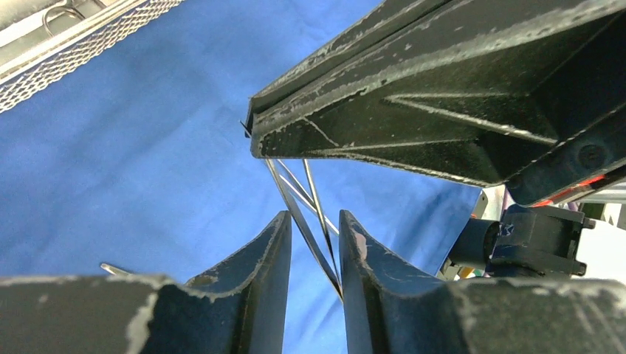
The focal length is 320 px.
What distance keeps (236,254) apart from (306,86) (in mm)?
52

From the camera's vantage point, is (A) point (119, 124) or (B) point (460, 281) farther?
(A) point (119, 124)

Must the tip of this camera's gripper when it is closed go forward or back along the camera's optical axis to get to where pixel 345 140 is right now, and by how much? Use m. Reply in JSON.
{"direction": "back", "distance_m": 0.062}

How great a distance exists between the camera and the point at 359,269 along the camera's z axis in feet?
0.268

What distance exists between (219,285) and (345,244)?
0.053 meters

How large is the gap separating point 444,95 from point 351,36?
2.8 centimetres

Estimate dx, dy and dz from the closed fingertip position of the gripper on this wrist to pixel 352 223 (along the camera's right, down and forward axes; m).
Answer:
(0.015, -0.001, -0.027)

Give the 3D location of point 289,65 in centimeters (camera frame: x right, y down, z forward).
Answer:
(-2.8, -10.8, 30.4)

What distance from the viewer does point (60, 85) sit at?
8.24 inches

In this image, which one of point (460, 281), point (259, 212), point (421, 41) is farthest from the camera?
point (259, 212)

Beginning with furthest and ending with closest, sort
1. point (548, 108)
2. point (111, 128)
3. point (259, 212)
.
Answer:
point (259, 212) → point (111, 128) → point (548, 108)

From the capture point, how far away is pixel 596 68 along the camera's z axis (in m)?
0.074

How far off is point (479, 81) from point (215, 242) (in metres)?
0.235

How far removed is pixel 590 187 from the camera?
9.2 centimetres

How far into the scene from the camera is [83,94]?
0.708ft

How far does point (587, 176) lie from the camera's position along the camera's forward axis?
84 millimetres

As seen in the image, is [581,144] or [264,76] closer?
[581,144]

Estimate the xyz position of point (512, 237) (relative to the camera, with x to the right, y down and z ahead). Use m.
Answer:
(0.199, 0.061, 0.325)

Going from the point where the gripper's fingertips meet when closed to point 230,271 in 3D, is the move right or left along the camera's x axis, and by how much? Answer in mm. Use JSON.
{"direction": "left", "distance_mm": 20}

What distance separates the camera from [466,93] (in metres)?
0.082

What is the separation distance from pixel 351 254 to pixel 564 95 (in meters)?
0.072

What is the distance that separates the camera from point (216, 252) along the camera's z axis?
26.3cm

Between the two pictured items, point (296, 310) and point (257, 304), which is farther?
point (296, 310)

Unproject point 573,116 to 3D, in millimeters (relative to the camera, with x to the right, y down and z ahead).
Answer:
(65, -16, 81)

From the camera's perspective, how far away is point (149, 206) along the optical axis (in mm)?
236

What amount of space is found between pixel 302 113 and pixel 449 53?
3.4 centimetres

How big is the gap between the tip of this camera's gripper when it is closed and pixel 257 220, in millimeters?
145
